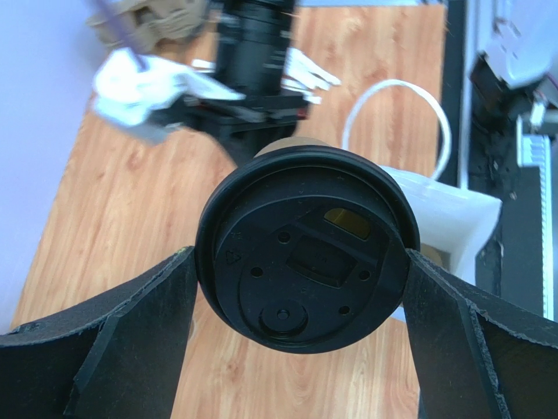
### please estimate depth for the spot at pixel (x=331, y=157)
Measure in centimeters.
13.6 cm.

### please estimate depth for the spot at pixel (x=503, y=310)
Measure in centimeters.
8.4 cm.

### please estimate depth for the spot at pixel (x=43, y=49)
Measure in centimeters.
70.6 cm.

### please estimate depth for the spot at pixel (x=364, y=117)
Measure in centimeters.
65.7 cm.

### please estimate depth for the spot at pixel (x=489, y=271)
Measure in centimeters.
52.6 cm.

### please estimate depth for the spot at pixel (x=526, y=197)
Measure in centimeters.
54.2 cm.

